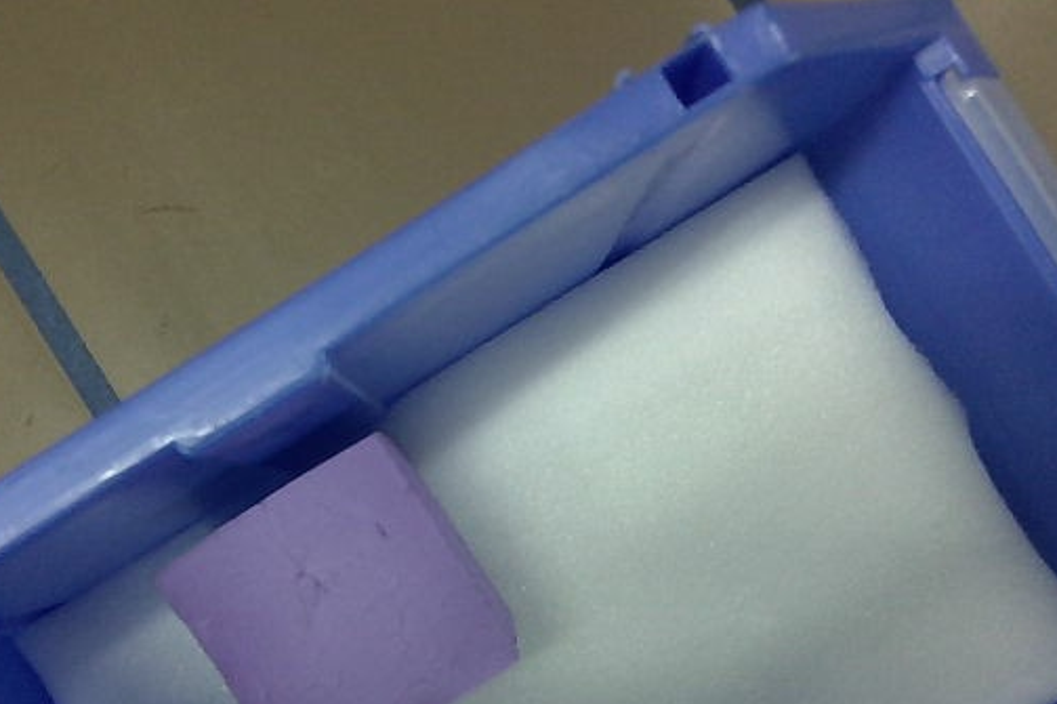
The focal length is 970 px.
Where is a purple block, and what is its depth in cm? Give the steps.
Position in the image: (345, 614)
Endpoints: (229, 686), (457, 536)
Apparent span = √((457 − 229)² + (686 − 536)²) = 273 px
True span ≈ 5.9 cm
Distance = focal length × true span / apparent span = 970 × 5.9 / 273 = 21.0 cm
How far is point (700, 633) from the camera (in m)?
0.273
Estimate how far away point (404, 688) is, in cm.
21.0
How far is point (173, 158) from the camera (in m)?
0.307
